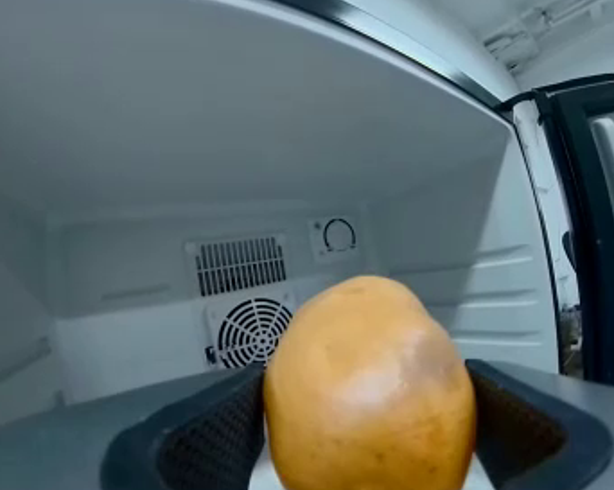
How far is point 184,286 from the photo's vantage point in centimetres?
25.4

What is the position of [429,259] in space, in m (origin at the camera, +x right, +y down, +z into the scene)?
(0.140, 0.018, 0.288)

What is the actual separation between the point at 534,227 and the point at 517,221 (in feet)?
0.051

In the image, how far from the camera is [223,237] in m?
0.279

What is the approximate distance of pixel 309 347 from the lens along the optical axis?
81 millimetres

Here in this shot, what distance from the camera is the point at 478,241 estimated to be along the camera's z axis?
0.231m

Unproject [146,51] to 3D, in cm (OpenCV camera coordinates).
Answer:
(-6.0, -6.6, 7.8)

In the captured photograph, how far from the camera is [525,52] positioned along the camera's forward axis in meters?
2.174

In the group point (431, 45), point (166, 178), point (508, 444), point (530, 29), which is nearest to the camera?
point (508, 444)

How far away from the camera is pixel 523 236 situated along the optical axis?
19.2 centimetres

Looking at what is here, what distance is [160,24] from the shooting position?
0.229ft

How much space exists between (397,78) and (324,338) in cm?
12.5

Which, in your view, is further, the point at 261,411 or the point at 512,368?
the point at 261,411

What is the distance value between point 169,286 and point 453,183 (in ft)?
0.974

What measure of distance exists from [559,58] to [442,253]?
4.114 meters

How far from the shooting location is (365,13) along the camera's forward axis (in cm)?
9.9

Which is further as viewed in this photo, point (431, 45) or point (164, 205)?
point (431, 45)

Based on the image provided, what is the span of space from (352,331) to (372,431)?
1.17 inches

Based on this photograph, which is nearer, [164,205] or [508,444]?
[508,444]

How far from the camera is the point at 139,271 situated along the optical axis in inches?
9.27

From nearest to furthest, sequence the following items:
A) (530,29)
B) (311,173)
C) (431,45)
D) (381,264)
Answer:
(311,173), (381,264), (431,45), (530,29)

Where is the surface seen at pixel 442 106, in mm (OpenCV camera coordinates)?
(84, -89, 144)

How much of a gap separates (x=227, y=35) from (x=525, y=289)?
0.281 metres
